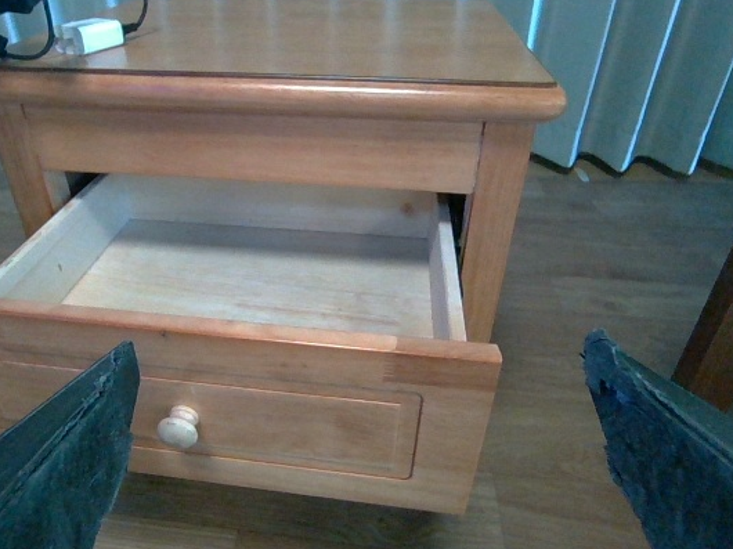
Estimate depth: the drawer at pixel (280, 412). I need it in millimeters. 331 mm.
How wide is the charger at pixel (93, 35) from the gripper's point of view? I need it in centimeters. 2.9 cm.
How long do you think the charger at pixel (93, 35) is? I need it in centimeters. 5.7 cm.
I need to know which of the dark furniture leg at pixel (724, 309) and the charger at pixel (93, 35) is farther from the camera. The dark furniture leg.
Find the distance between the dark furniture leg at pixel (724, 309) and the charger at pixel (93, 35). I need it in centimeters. 67.1 cm.
